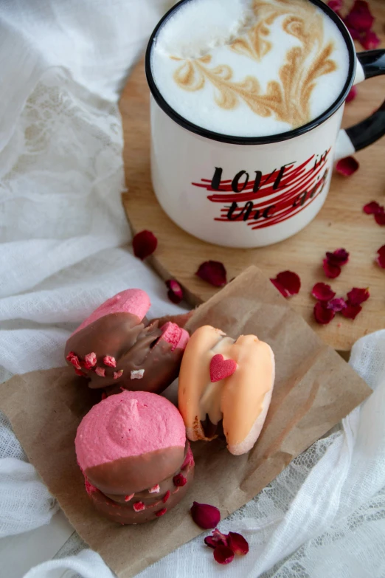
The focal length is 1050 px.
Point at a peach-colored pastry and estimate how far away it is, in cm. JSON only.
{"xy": [225, 387], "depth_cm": 42.9}
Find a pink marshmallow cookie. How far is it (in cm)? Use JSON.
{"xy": [128, 428], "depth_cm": 41.2}
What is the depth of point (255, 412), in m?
0.429
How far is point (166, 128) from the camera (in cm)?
45.9
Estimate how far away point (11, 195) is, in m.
0.509
